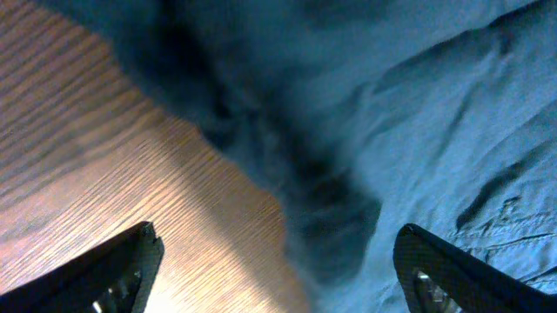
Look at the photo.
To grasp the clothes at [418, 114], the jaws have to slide right.
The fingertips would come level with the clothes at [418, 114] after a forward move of 6cm.
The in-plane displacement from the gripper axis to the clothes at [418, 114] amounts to 7cm right and 3cm up.
